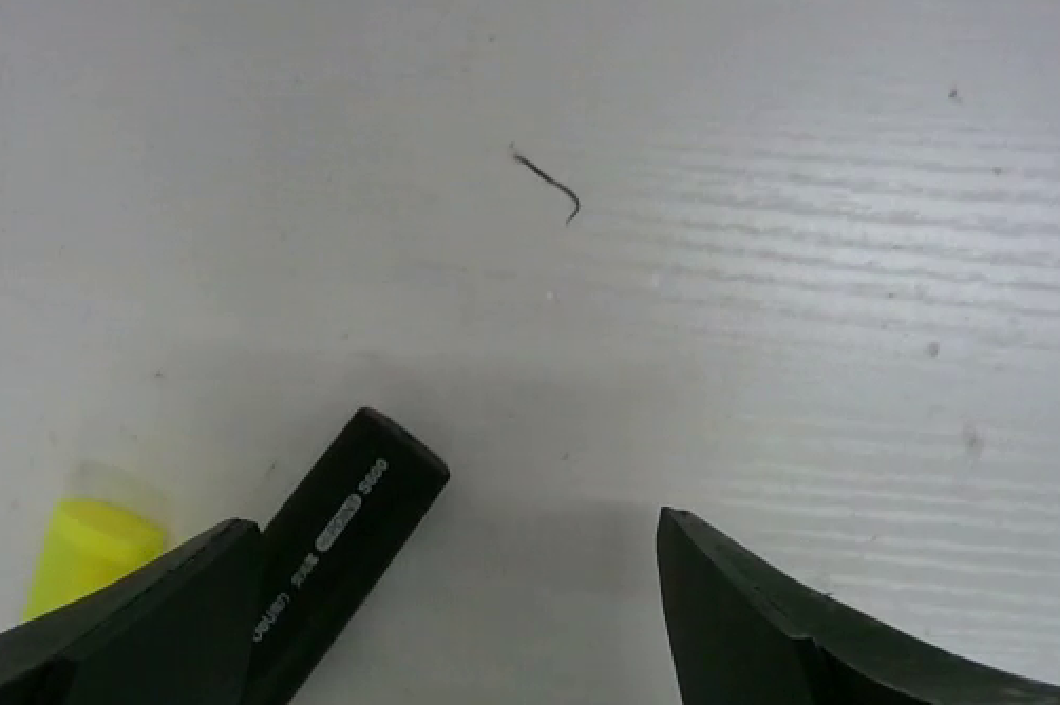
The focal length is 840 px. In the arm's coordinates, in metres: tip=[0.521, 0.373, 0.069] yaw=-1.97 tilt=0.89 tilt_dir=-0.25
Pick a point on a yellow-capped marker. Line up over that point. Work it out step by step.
Yellow-capped marker: at (100, 543)
Where the gripper would land: (489, 513)
Error right in the picture ≈ -0.082 m
Error up in the picture ≈ -0.005 m
Picture right, in the arm's axes = (cos(yaw), sin(yaw)) = (cos(-1.97), sin(-1.97)) = (-0.389, -0.921)
Picture up, in the arm's axes = (-sin(yaw), cos(yaw)) = (0.921, -0.389)
Move = error right × picture right + error up × picture up = -0.082 × (-0.389, -0.921) + (-0.005) × (0.921, -0.389) = (0.027, 0.077) m
Target = tip + move = (0.521, 0.373) + (0.027, 0.077) = (0.548, 0.450) m
Length of the move = √(0.027² + 0.077²) = 0.082 m
Lined up before moving (within 0.02 m)? 0.082 ≥ 0.02, so no
